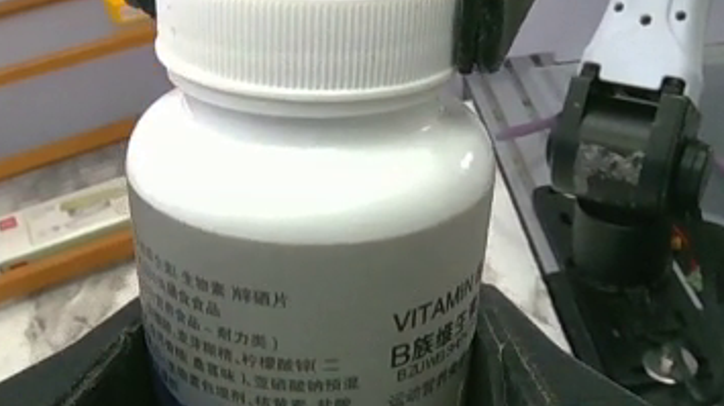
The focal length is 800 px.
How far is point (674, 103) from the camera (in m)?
0.431
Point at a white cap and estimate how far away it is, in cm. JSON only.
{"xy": [311, 15], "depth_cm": 8.4}
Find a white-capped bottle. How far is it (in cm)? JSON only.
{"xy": [311, 174], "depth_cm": 9.1}
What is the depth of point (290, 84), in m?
0.087
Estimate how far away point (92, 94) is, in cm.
74.4
